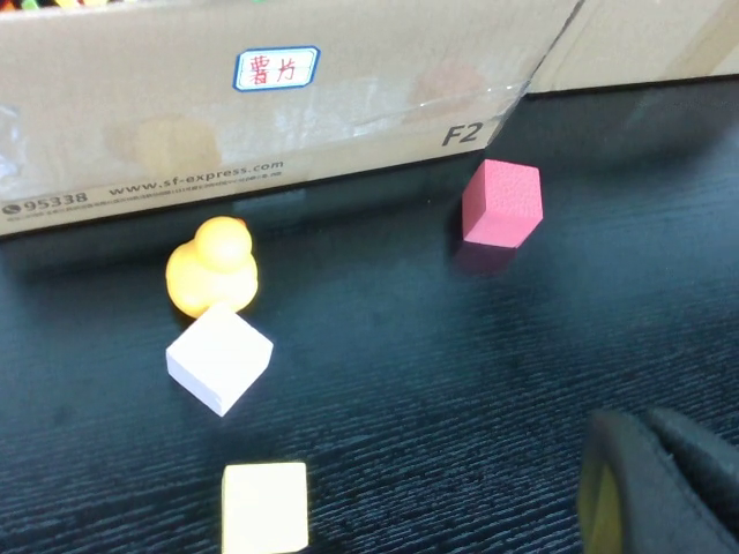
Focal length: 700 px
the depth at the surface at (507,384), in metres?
0.403

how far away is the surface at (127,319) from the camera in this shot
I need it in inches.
14.6

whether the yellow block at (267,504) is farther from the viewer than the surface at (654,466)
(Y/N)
Y

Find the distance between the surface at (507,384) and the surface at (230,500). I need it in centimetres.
17.4

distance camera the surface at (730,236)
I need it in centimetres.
49.4

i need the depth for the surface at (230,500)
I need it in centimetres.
30.9

